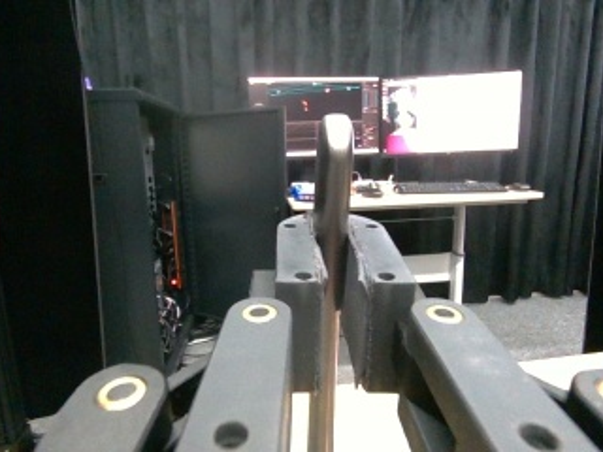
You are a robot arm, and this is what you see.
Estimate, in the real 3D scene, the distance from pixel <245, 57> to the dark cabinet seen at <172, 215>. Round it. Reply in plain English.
The distance is about 0.8m.
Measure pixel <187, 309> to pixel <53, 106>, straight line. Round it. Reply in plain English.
I get 1.1m.
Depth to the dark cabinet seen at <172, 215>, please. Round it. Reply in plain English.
1.9m, roughly.
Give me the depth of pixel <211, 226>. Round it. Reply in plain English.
1.9m.
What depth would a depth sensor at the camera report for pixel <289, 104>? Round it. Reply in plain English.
It's about 1.8m away.
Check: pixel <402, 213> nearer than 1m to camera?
No.
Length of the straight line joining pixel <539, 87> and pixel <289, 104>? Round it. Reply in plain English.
My estimate is 1.4m.
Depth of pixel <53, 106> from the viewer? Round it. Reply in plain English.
Somewhere near 1.1m.
